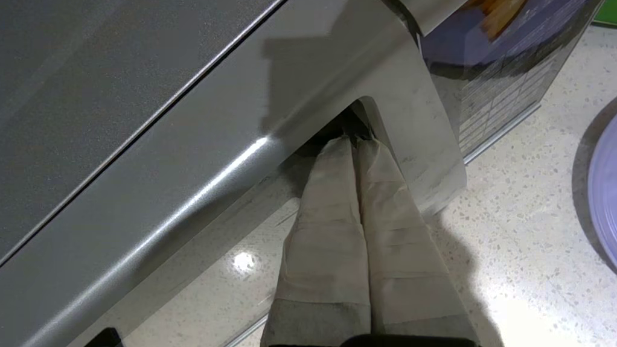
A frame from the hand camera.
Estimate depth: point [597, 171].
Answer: About 11.4 inches
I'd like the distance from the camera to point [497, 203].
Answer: About 12.5 inches
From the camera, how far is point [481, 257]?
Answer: About 12.5 inches
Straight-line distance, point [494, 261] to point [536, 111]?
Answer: About 5.1 inches
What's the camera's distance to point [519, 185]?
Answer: About 12.3 inches
